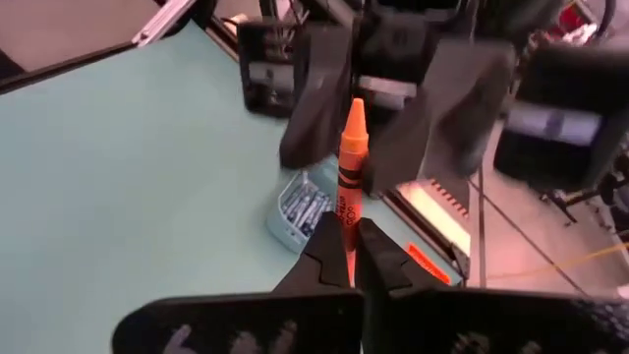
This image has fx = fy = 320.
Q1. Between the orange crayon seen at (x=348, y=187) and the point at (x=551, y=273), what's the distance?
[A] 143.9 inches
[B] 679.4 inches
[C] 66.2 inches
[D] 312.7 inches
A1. [A] 143.9 inches

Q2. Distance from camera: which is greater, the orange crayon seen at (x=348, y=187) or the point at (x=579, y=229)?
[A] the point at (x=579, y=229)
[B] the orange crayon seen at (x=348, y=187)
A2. [A] the point at (x=579, y=229)

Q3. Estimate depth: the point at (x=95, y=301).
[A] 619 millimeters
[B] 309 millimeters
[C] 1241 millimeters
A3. [B] 309 millimeters

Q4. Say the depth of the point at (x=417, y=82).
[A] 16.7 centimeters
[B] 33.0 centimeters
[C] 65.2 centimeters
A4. [A] 16.7 centimeters

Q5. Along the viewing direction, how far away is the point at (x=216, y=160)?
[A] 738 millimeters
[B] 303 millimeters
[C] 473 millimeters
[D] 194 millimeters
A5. [C] 473 millimeters

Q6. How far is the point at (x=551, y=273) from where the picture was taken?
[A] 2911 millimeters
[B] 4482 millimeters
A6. [A] 2911 millimeters

